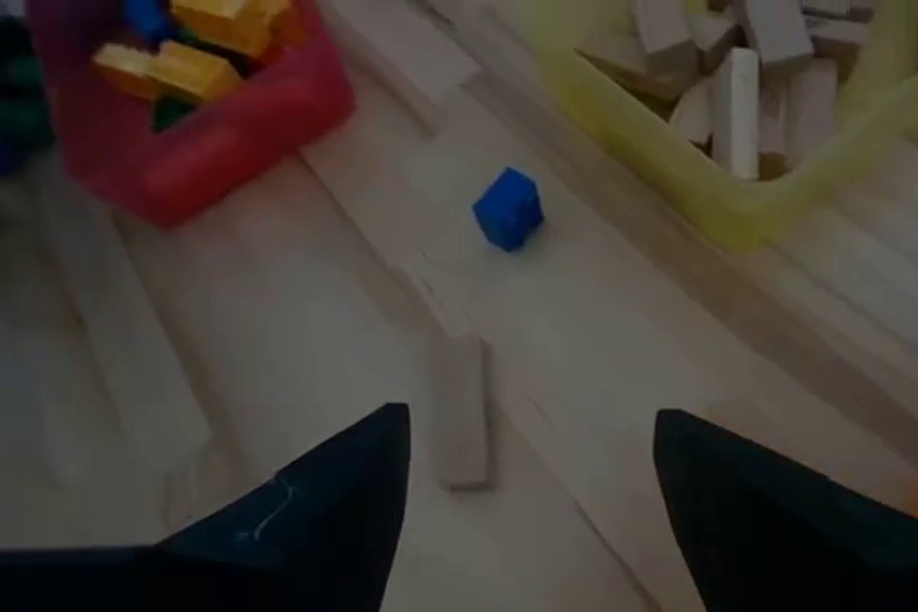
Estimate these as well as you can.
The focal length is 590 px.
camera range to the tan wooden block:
29.0 centimeters
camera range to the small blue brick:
31.0 centimeters
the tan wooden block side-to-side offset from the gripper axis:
2.0 centimeters left
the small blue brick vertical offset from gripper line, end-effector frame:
0.7 centimeters up
